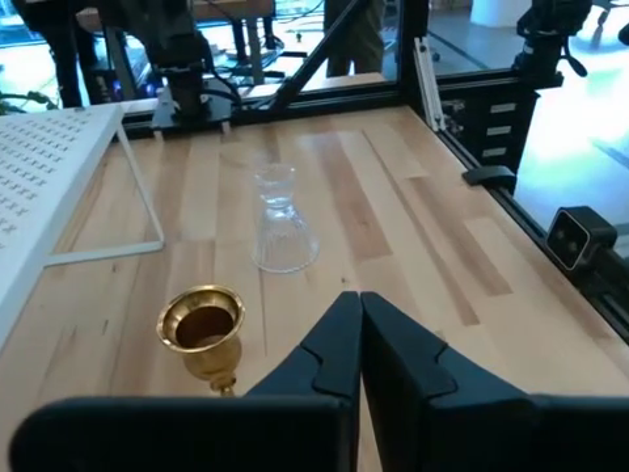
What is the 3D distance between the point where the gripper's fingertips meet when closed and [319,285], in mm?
292

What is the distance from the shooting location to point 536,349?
32.5 centimetres

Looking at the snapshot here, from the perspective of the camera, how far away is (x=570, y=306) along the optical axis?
35.6 centimetres

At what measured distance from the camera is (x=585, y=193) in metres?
1.87

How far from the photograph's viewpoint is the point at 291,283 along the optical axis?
0.40 m

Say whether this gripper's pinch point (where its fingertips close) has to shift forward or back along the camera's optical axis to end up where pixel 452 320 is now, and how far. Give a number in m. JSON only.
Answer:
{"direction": "forward", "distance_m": 0.244}

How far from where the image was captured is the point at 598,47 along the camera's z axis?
11.514 feet

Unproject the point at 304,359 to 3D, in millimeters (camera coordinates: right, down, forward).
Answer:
(-2, 20, 69)

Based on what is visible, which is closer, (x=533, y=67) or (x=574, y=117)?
(x=533, y=67)

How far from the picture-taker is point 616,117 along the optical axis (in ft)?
8.10

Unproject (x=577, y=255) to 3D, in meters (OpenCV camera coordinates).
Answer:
(0.230, 0.017, 0.364)

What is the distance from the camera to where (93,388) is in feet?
1.07

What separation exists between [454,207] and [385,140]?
0.19m

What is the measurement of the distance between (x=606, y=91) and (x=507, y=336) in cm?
322.2

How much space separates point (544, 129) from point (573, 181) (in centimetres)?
57.7

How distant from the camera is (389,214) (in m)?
0.48

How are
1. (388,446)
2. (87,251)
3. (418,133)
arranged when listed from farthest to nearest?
(418,133), (87,251), (388,446)

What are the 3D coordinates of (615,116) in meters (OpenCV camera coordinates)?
(1.787, -0.712, 2.470)

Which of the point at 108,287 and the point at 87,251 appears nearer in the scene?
the point at 108,287

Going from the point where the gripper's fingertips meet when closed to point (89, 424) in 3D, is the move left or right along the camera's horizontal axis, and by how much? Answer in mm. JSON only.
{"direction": "left", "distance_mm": 31}

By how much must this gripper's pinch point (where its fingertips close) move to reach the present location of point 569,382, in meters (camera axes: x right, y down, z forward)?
(0.173, 0.086, 0.191)

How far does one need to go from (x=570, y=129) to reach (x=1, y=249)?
278.1cm

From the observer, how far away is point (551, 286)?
1.233 ft

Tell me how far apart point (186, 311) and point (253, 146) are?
0.51 metres

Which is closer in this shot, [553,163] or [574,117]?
[553,163]

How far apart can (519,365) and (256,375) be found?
0.657ft

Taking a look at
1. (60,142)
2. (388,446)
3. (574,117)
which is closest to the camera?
(388,446)
